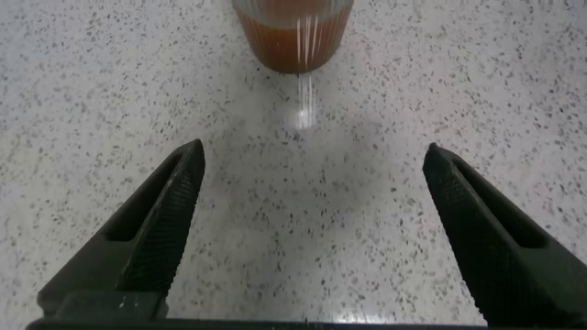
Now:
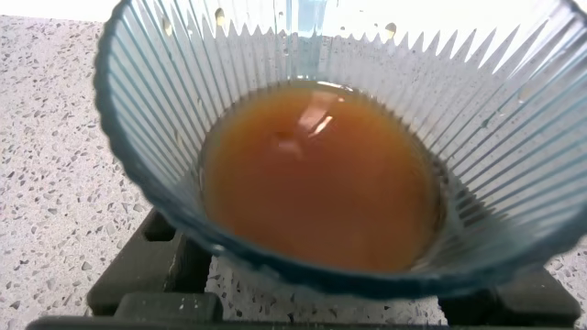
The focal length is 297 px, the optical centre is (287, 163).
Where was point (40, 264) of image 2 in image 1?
[149, 63]
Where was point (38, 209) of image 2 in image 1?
[134, 34]
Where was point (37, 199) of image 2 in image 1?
[131, 29]
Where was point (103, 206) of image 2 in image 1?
[174, 29]
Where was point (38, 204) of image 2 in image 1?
[133, 32]
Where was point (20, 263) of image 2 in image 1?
[137, 64]
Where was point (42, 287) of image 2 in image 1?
[154, 74]
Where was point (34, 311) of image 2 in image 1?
[155, 85]
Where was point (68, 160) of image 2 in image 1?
[141, 3]
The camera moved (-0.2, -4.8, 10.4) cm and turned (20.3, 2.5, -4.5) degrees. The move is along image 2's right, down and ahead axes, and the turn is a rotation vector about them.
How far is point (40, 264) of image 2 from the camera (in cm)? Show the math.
In image 1: (149, 63)
Lens distortion: small
Corrected for the turn = (149, 63) rotated by (-20.3, -2.5, 4.5) degrees = (145, 160)
Disparity in x = 145 - 40 = 105 px
Pixels from centre = 145 - 287 = -142 px
Depth = (focal length × move right - pixels from centre × move ahead) / disparity = (297 × (-0.2) - (-142) × 10.4) / 105 = (-59.4 - (-1476.8)) / 105 = 1417.4 / 105 = 13.5 cm
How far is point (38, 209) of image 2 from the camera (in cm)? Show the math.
In image 1: (134, 34)
Lens distortion: small
Corrected for the turn = (134, 34) rotated by (-20.3, -2.5, 4.5) degrees = (138, 134)
Disparity in x = 138 - 38 = 100 px
Pixels from centre = 138 - 287 = -149 px
Depth = (focal length × move right - pixels from centre × move ahead) / disparity = (297 × (-0.2) - (-149) × 10.4) / 100 = (-59.4 - (-1549.6)) / 100 = 1490.2 / 100 = 14.9 cm
